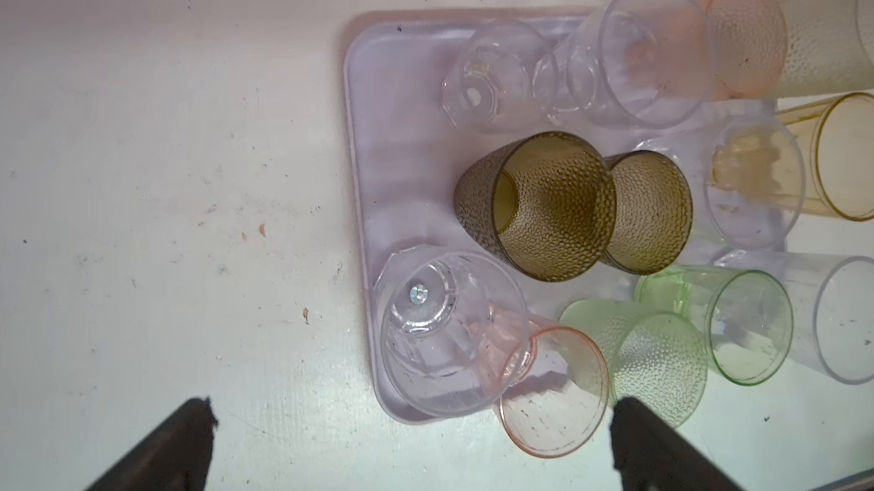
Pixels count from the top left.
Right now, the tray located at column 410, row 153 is 22.8 centimetres from the gripper tips.
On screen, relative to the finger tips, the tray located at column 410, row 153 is higher.
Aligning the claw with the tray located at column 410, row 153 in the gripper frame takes 0.3 centimetres right and 2.9 centimetres down.
